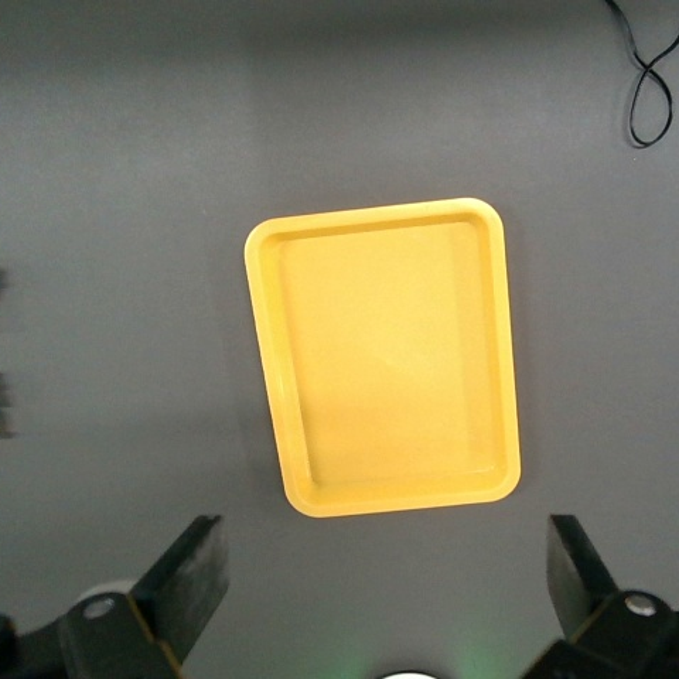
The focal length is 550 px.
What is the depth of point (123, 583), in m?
0.674
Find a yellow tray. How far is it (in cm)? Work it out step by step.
Position in the image: (382, 303)
Opposite edges: (370, 208), (400, 507)
Apparent size = √((400 − 370)² + (507 − 208)²) = 301 px
Actual size ≈ 33.1 cm
Distance = focal length × actual size / apparent size = 550 × 33.1 / 301 = 60.5 cm
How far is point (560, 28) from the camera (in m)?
0.537
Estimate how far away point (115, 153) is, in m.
0.569
